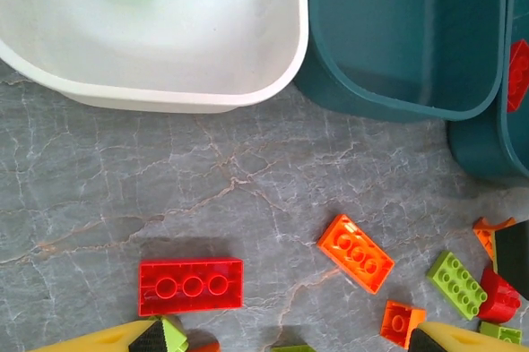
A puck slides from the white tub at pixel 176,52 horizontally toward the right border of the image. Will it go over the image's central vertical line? yes
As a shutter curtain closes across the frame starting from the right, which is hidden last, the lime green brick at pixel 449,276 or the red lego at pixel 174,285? the red lego
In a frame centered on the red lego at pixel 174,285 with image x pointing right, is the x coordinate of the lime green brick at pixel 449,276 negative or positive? positive
